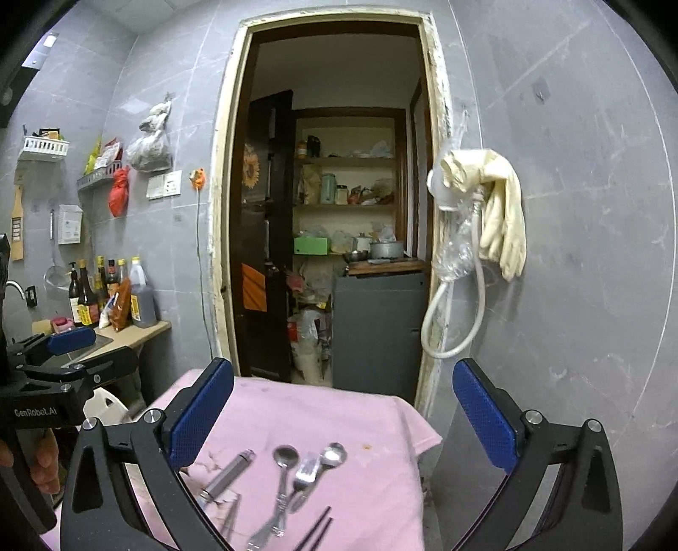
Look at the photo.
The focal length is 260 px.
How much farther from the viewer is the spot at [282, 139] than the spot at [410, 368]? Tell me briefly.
Something like 25.7 cm.
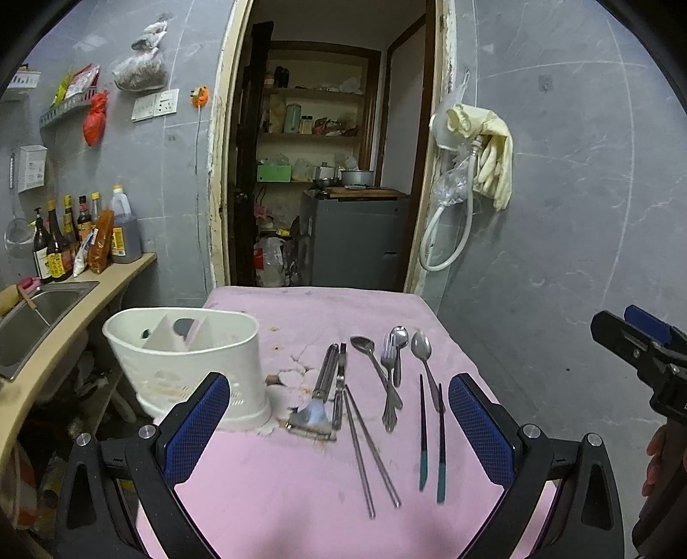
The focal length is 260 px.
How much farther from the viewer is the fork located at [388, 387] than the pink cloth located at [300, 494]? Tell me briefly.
Something like 14.6 cm.
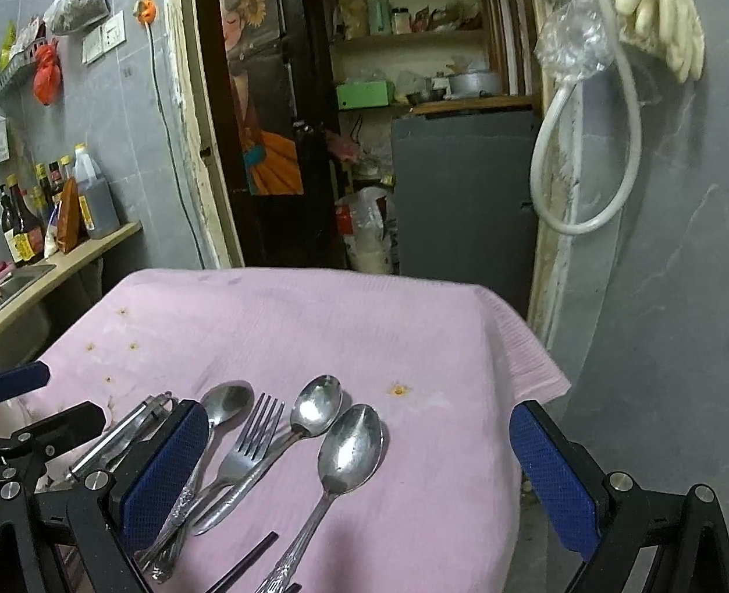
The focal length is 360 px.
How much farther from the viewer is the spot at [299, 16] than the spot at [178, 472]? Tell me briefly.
Something like 102.7 cm.
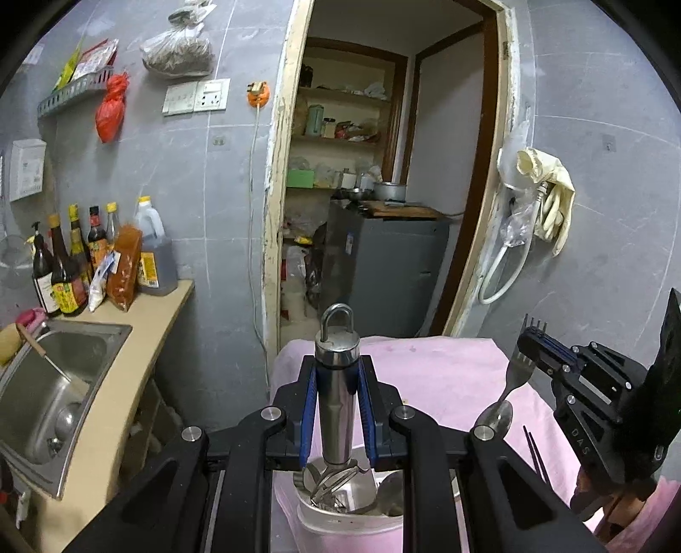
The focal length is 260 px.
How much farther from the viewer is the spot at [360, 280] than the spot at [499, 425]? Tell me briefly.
Something like 97.5 cm.
